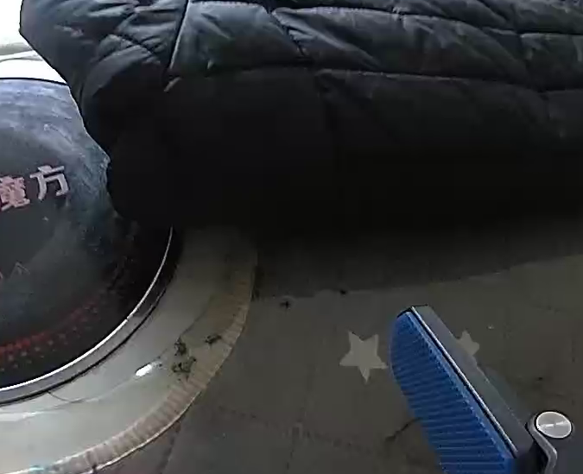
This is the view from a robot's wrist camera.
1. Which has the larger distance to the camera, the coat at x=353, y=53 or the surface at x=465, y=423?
coat at x=353, y=53
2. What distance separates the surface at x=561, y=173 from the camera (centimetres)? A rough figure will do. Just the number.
21
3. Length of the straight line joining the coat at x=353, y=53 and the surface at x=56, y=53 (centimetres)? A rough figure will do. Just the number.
10
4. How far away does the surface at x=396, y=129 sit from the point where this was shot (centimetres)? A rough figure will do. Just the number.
17
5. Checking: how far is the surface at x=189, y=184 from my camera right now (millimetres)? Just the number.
152
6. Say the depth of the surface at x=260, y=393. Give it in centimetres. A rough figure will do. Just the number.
17
